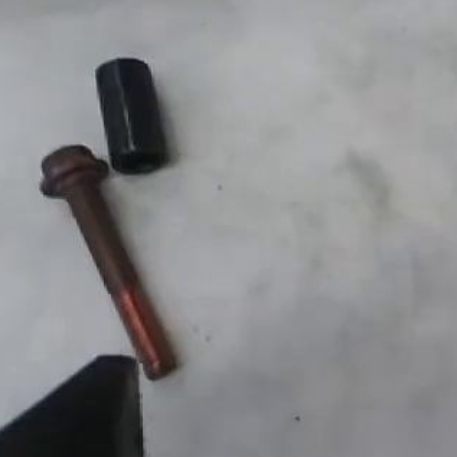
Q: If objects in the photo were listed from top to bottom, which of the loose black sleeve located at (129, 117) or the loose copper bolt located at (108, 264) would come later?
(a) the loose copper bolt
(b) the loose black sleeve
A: (a) the loose copper bolt
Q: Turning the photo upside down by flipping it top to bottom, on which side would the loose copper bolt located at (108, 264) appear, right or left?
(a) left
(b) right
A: (a) left
